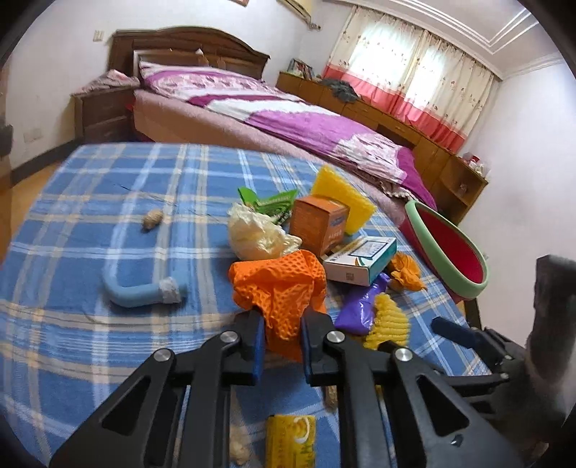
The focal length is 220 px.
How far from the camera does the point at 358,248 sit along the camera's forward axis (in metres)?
0.229

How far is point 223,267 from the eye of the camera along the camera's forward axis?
0.612 feet

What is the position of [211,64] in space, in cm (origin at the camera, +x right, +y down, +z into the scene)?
(-75.2, -175.1, 163.1)

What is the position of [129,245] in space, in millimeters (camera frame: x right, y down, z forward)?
(-141, 7, 164)

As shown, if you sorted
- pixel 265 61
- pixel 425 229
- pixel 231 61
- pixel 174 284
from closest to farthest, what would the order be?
pixel 174 284 < pixel 425 229 < pixel 231 61 < pixel 265 61

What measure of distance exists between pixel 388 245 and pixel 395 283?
0.160 feet

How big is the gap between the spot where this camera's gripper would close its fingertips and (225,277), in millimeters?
70

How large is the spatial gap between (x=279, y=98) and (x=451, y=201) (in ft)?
7.406

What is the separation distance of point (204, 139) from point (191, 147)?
2.326 feet

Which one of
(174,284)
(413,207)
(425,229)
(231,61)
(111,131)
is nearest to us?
(174,284)

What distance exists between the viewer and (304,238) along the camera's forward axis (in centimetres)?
22.6

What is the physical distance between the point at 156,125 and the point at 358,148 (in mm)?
1157

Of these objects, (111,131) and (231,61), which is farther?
(231,61)

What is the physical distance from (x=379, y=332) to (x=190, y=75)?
1970 millimetres

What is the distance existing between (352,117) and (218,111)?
7.856ft

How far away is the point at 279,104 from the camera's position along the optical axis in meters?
1.385

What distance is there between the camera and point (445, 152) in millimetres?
2095

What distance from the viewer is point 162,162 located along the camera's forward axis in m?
0.278

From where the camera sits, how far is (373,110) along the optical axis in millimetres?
2500

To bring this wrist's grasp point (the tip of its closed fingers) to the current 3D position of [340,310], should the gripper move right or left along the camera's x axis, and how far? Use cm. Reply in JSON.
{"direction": "right", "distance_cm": 5.0}

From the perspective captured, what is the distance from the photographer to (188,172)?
27.7 cm

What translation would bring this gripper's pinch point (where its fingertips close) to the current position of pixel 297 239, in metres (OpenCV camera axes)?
(0.010, -0.034, 0.054)

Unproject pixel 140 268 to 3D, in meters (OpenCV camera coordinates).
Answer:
(-0.120, 0.025, 0.153)

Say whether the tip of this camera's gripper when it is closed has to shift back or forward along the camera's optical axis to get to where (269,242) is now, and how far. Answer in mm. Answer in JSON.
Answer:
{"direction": "forward", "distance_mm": 42}

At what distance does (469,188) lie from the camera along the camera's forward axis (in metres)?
1.830

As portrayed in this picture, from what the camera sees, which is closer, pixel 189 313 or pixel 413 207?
pixel 189 313

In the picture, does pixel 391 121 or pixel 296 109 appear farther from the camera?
pixel 391 121
